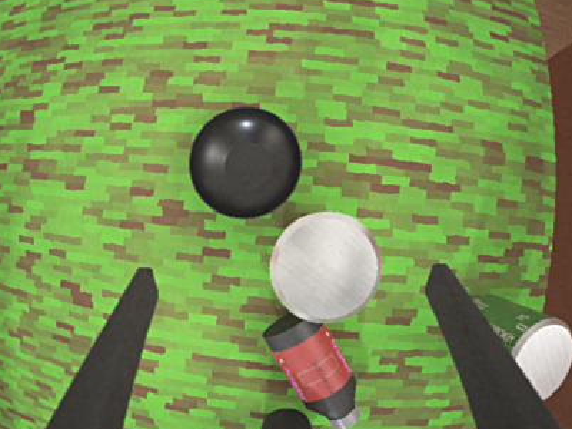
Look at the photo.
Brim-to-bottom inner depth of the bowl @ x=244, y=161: 26 mm
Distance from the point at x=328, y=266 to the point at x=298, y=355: 109 mm
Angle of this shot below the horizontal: 89 deg
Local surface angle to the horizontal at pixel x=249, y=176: 0 deg
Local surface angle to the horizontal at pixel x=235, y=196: 29 deg
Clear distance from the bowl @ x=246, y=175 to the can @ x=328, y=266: 16 mm
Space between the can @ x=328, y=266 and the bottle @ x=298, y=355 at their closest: 13 mm
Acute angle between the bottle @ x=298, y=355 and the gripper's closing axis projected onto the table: 61 deg
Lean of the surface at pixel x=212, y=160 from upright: 58 deg
